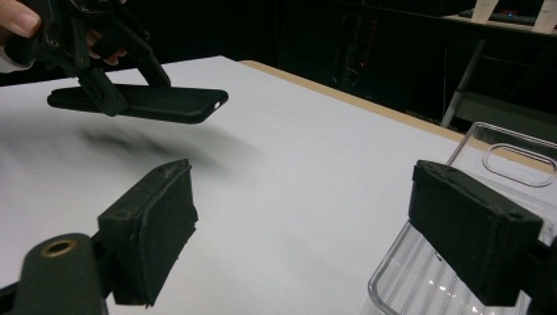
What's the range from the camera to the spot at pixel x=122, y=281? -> 0.06 m.
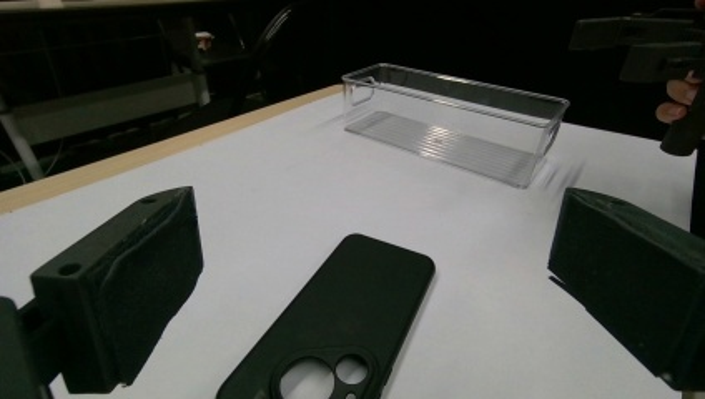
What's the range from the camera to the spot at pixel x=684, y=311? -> 0.06 m.
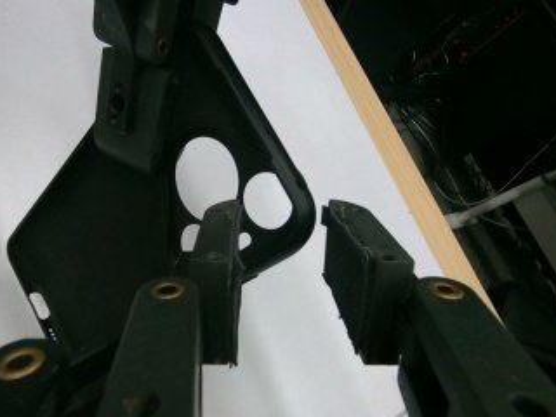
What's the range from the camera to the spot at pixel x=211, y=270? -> 0.07 m.
